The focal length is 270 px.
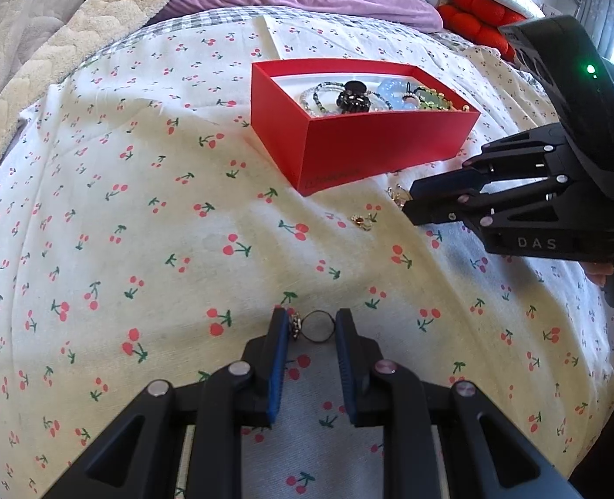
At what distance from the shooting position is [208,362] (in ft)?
0.36

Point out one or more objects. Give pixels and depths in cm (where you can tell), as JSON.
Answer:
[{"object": "cherry-print cloth", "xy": [147, 237], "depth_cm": 13.7}, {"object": "thin ring", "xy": [317, 327]}]

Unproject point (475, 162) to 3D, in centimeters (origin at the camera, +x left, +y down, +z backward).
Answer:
(-11.6, -6.0, -15.2)

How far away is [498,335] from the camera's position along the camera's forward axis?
131 mm

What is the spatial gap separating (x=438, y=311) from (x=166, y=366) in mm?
146

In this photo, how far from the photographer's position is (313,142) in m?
0.13

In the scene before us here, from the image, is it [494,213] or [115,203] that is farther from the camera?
[115,203]

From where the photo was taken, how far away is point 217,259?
0.446 feet

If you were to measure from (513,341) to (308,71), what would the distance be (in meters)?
0.25

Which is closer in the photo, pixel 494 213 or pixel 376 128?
pixel 494 213

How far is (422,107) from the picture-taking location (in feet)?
0.64

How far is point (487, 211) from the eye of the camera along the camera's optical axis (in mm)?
117

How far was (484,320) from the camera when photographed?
13.6cm

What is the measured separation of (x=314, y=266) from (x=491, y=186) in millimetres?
187

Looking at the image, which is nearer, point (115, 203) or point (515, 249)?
point (515, 249)

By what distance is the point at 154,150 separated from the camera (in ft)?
0.55

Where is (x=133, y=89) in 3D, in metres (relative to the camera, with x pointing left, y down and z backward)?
(0.174, -0.161, -0.191)

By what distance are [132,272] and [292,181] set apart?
0.11m
